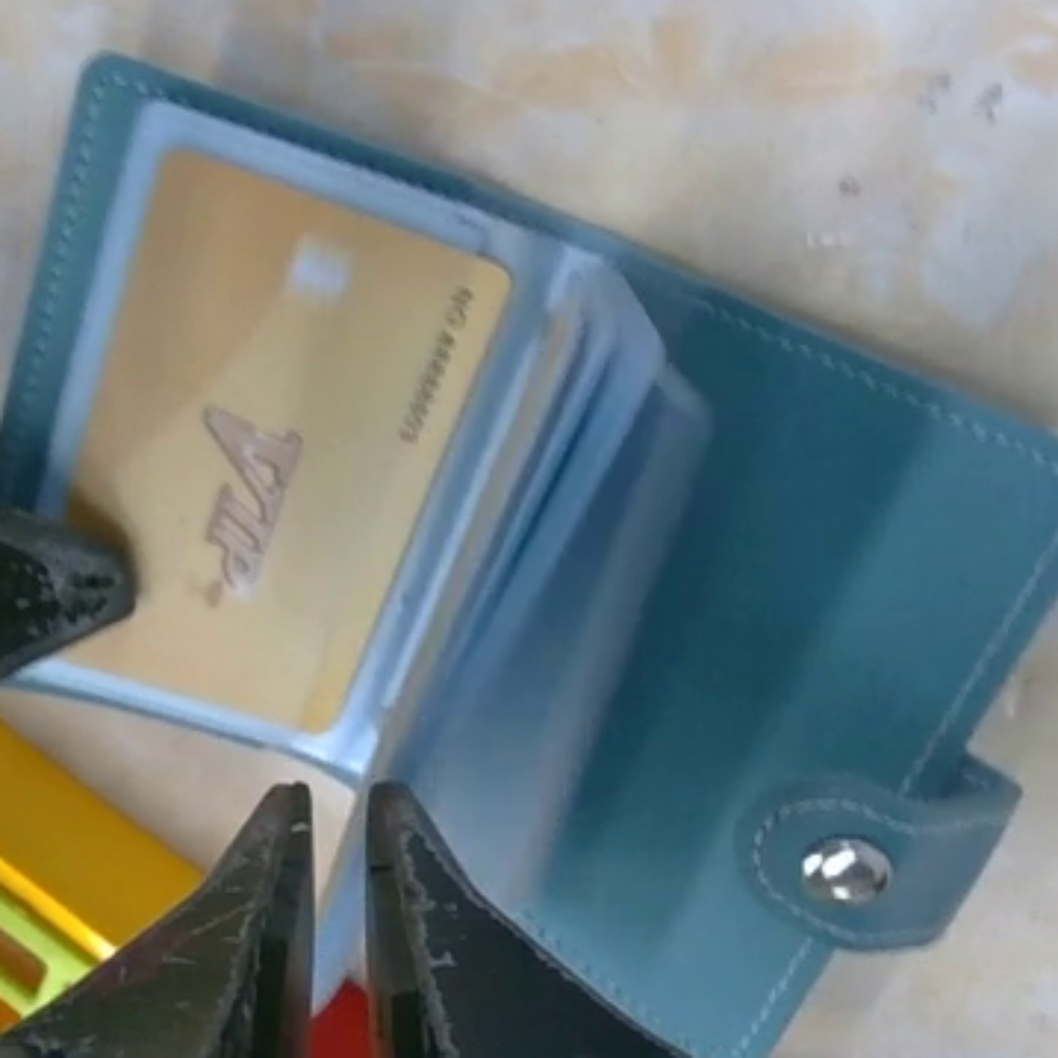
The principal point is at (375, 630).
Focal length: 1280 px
> Roughly where is the tan-yellow card relative to the camera, in centimetres? Use x right, y down, z forward for the axes and give x, y, z.
-1.0, -4.7, 19.5
